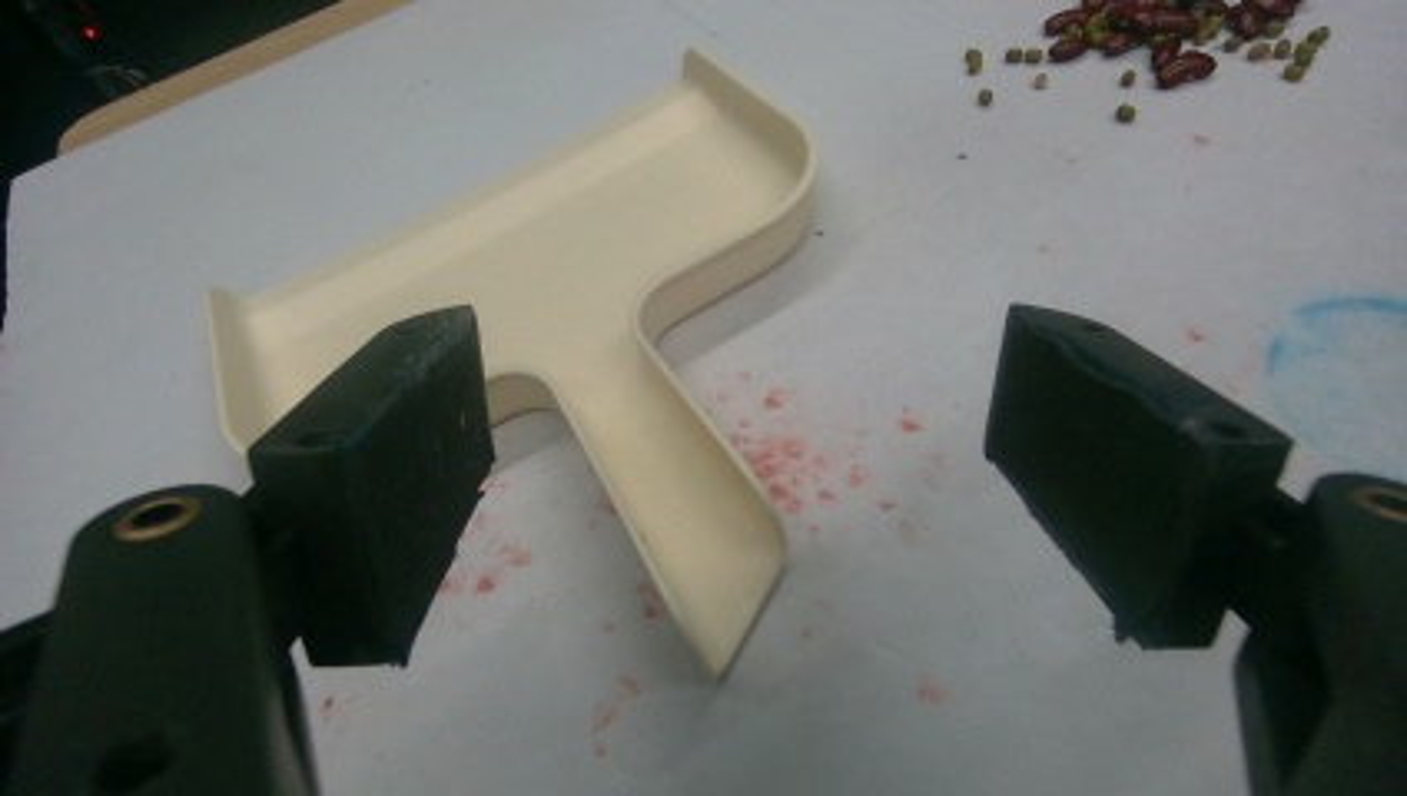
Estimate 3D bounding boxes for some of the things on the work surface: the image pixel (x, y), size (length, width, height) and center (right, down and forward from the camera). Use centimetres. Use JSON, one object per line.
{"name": "cream plastic scoop", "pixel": [572, 270], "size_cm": [18.3, 18.1, 1.6], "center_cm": [-3.4, -1.7, 19.1]}

